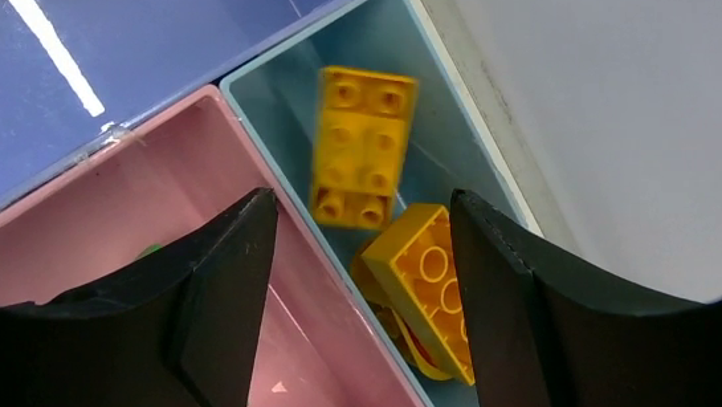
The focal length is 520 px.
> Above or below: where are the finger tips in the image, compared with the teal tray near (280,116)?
Below.
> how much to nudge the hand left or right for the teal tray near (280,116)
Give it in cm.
3.5 centimeters to the left.
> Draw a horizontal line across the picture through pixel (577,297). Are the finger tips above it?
Yes.
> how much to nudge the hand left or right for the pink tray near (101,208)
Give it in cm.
9.2 centimeters to the left.
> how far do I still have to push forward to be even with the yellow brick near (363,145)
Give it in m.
0.030 meters.
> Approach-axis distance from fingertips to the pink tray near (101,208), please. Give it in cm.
1.6 centimeters.
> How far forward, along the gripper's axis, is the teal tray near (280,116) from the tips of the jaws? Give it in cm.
6.7 centimeters.
